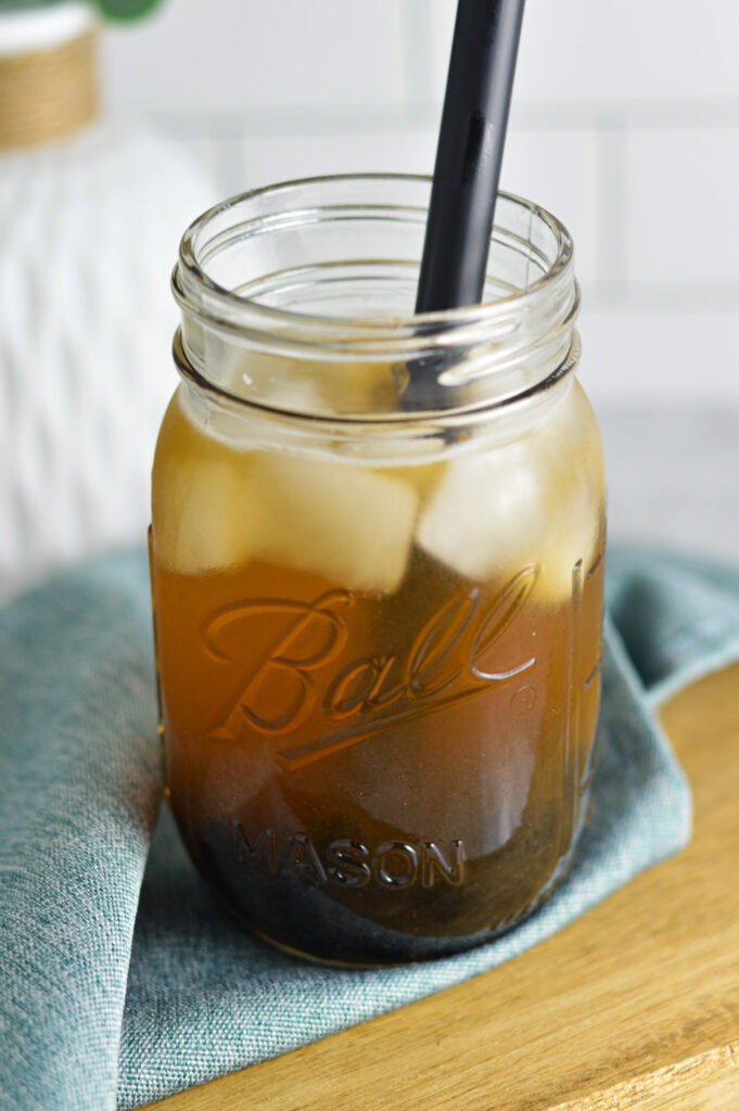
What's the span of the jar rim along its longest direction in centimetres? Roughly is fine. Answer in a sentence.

The true length of the jar rim, not its pixel size, is 7 cm.

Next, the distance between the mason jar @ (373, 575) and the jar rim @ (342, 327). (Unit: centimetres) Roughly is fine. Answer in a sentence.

A string stretched from the mason jar @ (373, 575) to the jar rim @ (342, 327) would measure 4 cm.

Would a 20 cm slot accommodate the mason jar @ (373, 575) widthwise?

yes

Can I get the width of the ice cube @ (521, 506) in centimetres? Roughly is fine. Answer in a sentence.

The ice cube @ (521, 506) has a width of 3 cm.

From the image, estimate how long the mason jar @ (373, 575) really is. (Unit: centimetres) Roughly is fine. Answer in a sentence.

Measured along its longest side, the mason jar @ (373, 575) is about 14 cm.

